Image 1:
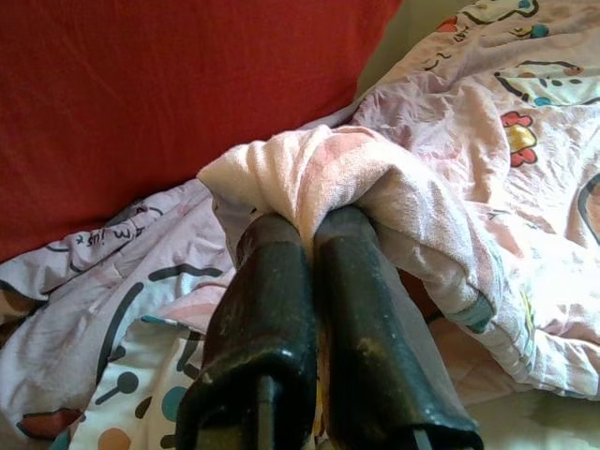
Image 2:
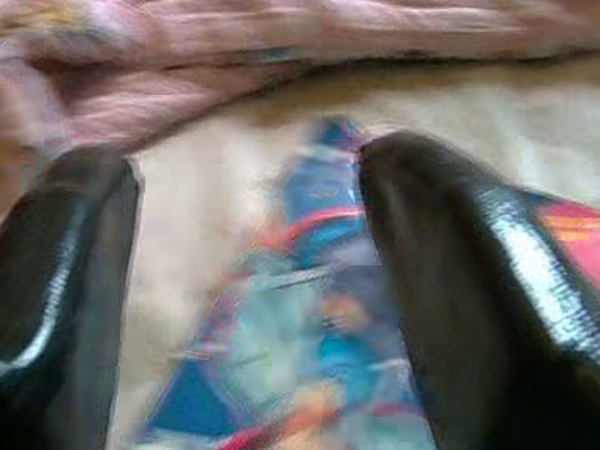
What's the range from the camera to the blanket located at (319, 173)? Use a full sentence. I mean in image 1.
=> From the lens, the blanket located at (319, 173) is about 0.086 m away.
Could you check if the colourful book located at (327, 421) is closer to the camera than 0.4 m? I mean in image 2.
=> Yes
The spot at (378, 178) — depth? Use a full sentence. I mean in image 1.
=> The camera is separated from the spot at (378, 178) by 0.092 m.
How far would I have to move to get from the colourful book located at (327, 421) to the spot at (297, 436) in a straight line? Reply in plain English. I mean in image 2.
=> Straight-line distance, the colourful book located at (327, 421) to the spot at (297, 436): 0.013 m.
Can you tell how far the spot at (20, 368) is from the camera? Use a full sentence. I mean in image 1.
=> The distance between the lens and the spot at (20, 368) is 0.364 m.
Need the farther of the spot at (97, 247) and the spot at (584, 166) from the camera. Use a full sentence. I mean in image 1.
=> Comparing the spot at (584, 166) and the spot at (97, 247), the more distant object is the spot at (584, 166).
